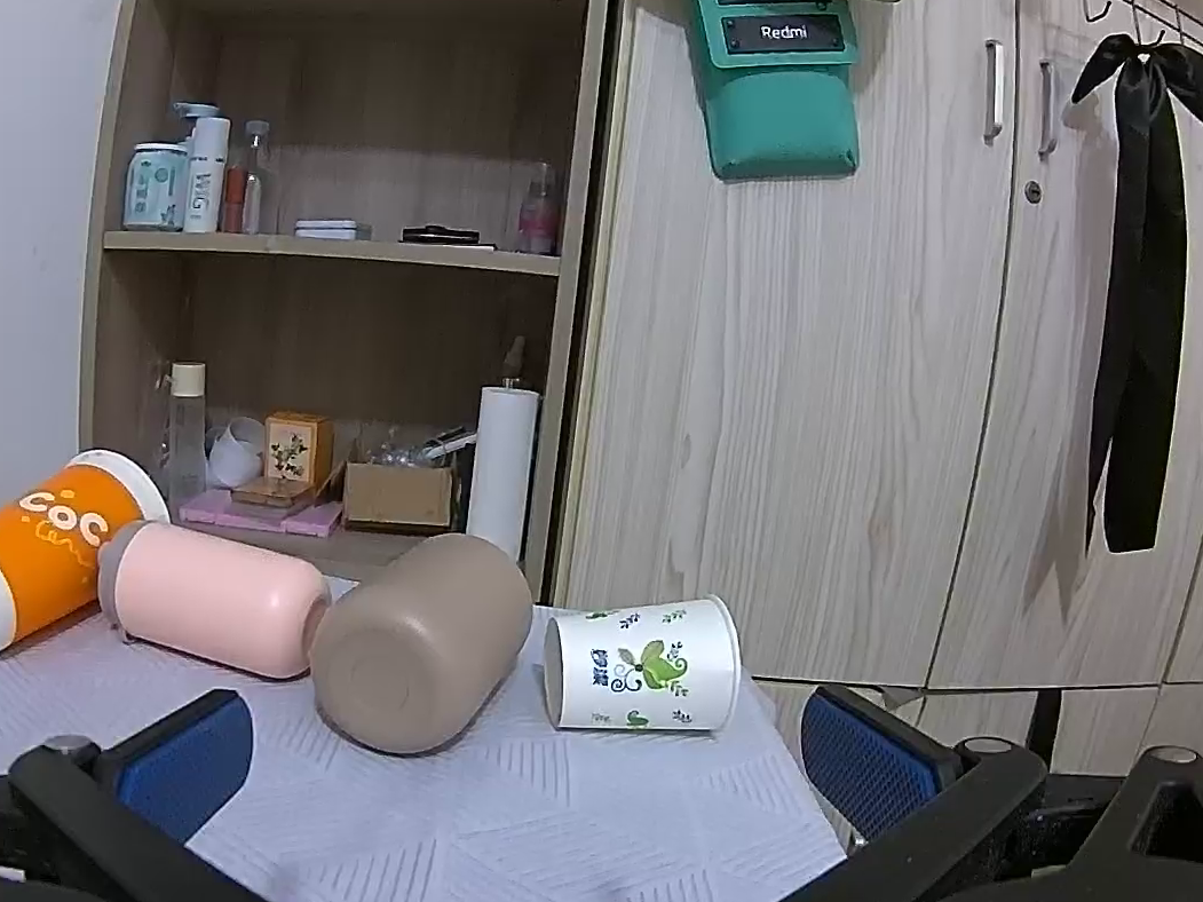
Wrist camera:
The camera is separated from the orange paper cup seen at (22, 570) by 382mm.
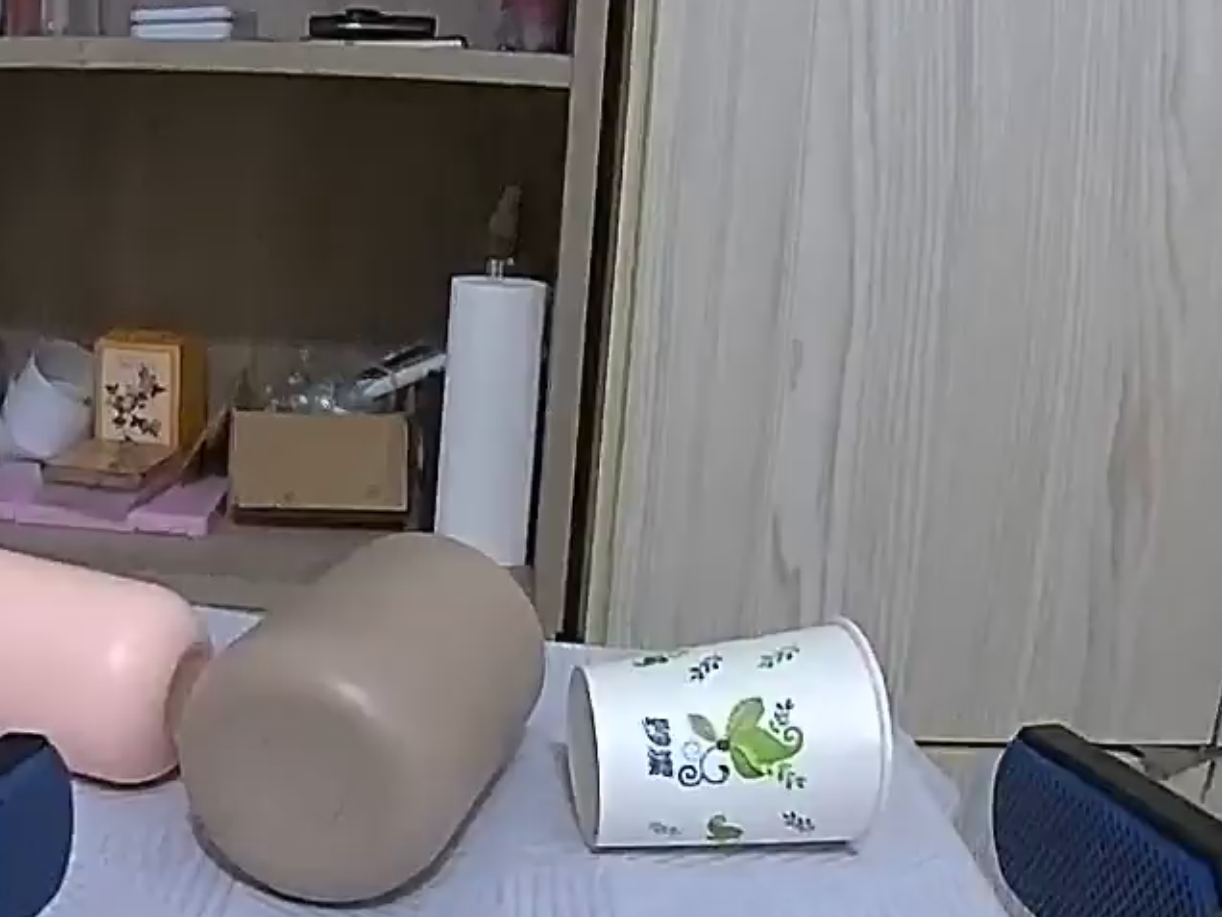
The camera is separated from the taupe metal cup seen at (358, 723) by 352mm.
